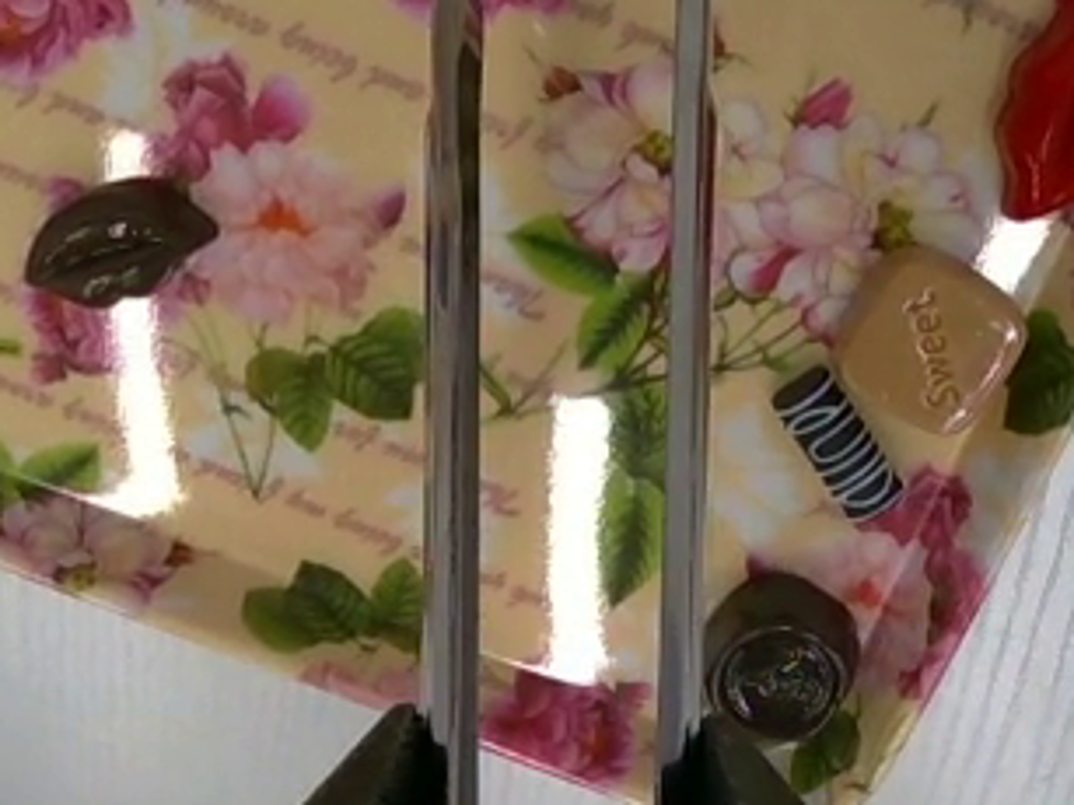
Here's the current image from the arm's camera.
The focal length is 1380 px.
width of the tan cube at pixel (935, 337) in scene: 0.026 metres
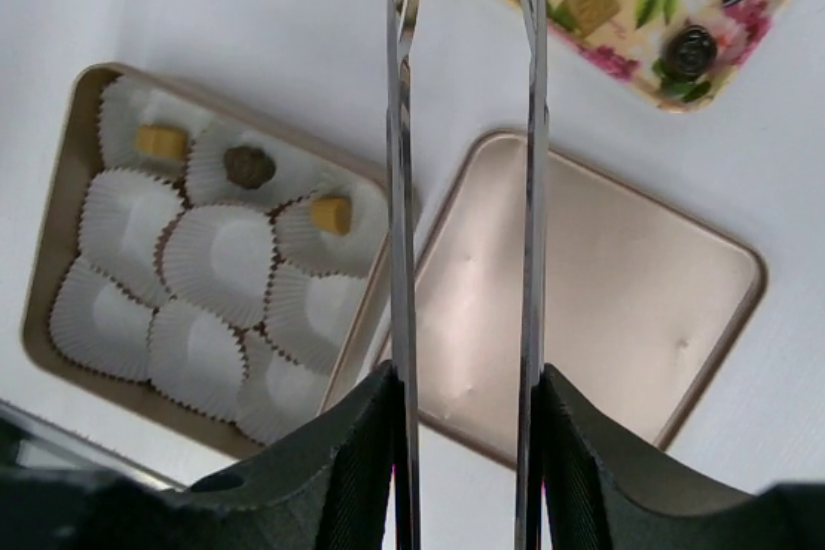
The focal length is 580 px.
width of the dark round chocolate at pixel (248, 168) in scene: 0.029 metres
